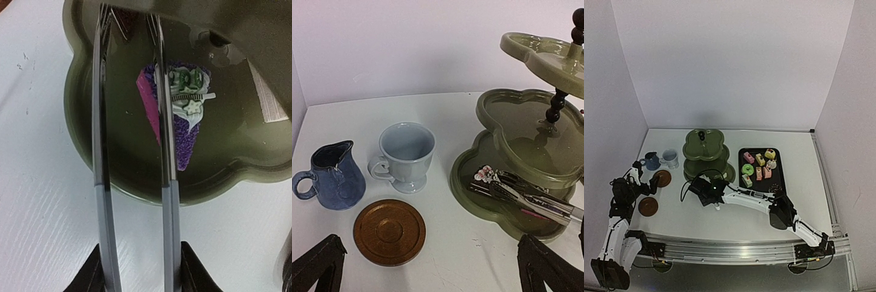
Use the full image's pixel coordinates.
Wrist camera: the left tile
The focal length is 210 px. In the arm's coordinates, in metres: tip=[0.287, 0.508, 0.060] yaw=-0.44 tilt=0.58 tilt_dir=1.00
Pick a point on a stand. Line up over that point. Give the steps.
Stand: at (127, 140)
Going straight down, the gripper lands at: (136, 223)
Gap right in the picture: about -0.005 m
Gap up in the picture: about 0.063 m
Picture right, in the arm's axes = (cos(yaw), sin(yaw)) = (cos(-0.44), sin(-0.44)) = (0.905, -0.426)
Picture up, in the arm's axes = (-sin(yaw), cos(yaw)) = (0.426, 0.905)
Move = gap right * picture right + gap up * picture up = -0.005 * (0.905, -0.426) + 0.063 * (0.426, 0.905) = (0.022, 0.059) m
Target = tip + move = (0.287, 0.508) + (0.022, 0.059) = (0.309, 0.567) m
Distance to move = sqrt(0.022^2 + 0.059^2) = 0.063 m
Lined up before moving (within 0.02 m)? 0.063 >= 0.02, so no
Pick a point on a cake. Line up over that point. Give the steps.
Cake: at (182, 130)
Going straight down, the gripper lands at: (136, 223)
Gap right in the picture: about 0.029 m
Gap up in the picture: about 0.066 m
Picture right, in the arm's axes = (cos(yaw), sin(yaw)) = (cos(-0.44), sin(-0.44)) = (0.905, -0.426)
Picture up, in the arm's axes = (-sin(yaw), cos(yaw)) = (0.426, 0.905)
Move = gap right * picture right + gap up * picture up = 0.029 * (0.905, -0.426) + 0.066 * (0.426, 0.905) = (0.054, 0.047) m
Target = tip + move = (0.287, 0.508) + (0.054, 0.047) = (0.341, 0.555) m
Distance to move = sqrt(0.054^2 + 0.047^2) = 0.072 m
Lined up before moving (within 0.02 m)? 0.072 >= 0.02, so no
